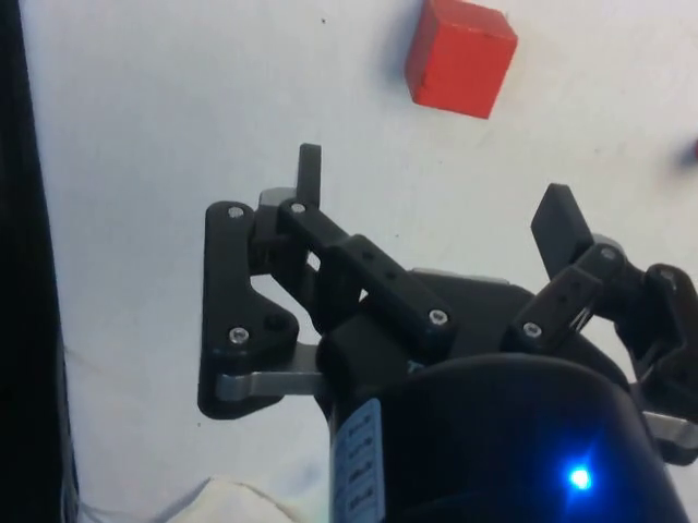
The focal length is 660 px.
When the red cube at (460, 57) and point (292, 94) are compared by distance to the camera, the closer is the red cube at (460, 57).
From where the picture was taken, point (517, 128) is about 464 millimetres away.
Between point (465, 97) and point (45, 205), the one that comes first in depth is point (465, 97).
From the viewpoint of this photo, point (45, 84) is 434 millimetres away.
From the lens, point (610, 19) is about 418 millimetres away.
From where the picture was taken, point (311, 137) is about 463 millimetres away.
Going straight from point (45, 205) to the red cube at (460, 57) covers 316 millimetres.
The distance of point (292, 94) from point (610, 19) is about 206 millimetres.
